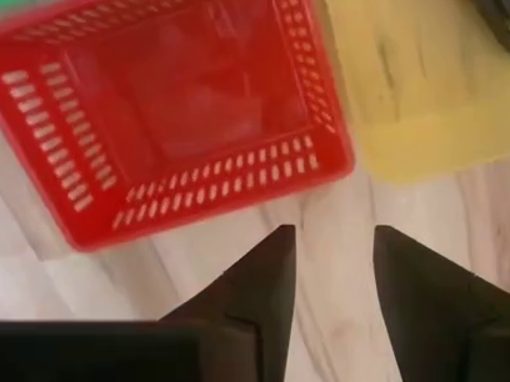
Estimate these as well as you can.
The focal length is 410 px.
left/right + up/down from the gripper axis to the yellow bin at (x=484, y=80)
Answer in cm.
10 centimetres to the right and 2 centimetres up
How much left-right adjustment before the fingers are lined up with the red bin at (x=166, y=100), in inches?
3 inches to the left
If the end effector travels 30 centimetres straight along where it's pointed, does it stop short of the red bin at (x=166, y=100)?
no
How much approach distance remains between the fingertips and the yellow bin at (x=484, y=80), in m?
around 0.15 metres
